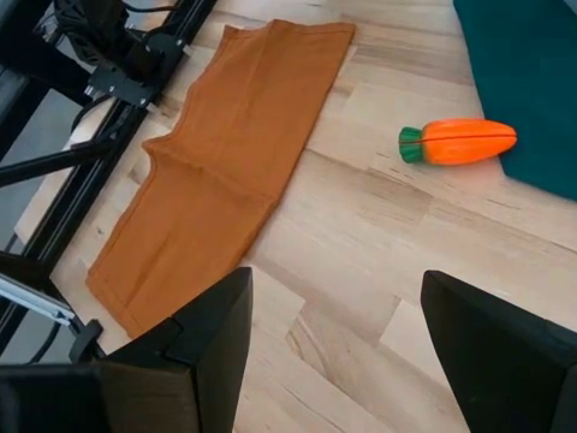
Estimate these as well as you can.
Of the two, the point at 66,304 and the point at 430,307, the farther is the point at 66,304.
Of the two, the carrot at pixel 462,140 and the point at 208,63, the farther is the point at 208,63.
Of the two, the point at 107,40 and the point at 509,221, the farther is the point at 107,40.
